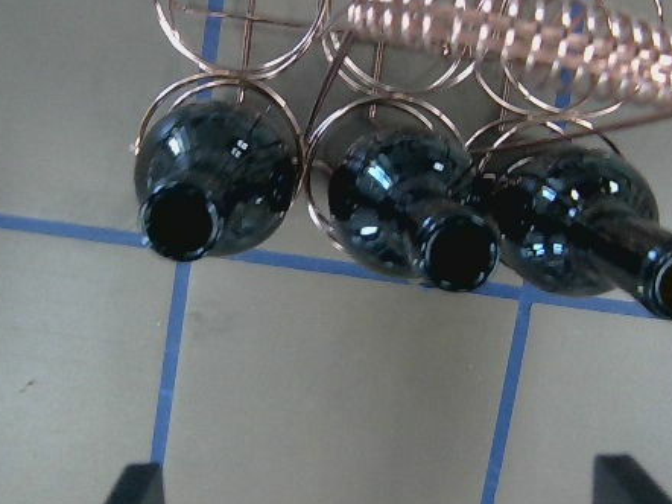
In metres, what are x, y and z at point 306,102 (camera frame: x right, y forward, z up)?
(-0.020, 0.459, 0.099)

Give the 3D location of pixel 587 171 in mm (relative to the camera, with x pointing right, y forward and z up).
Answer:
(112, 312, 36)

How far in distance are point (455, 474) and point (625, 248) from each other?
30.5 centimetres

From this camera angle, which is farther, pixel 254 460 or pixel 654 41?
pixel 254 460

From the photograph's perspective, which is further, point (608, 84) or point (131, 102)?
point (131, 102)

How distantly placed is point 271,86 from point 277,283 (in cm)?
13.3

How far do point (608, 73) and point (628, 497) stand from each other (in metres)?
0.09

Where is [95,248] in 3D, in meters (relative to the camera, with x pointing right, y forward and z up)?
(-0.162, 0.471, 0.002)

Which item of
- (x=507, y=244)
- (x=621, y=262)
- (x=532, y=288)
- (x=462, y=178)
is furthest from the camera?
(x=532, y=288)

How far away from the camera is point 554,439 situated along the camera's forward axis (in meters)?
0.52

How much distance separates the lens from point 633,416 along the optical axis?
0.52 meters

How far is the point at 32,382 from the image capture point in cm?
48.5

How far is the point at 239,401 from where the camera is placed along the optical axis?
0.50 m

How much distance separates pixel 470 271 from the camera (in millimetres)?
233

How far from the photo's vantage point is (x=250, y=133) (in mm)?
298

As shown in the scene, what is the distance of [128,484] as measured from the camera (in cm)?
13.6

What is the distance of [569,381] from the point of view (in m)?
0.51

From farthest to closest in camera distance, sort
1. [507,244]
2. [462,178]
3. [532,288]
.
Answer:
[532,288] → [507,244] → [462,178]

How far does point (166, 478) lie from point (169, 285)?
13.9 cm

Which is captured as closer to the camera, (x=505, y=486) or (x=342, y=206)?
(x=342, y=206)

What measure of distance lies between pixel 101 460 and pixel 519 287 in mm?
316

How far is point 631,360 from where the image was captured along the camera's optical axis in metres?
0.51

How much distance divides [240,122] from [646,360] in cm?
36.1
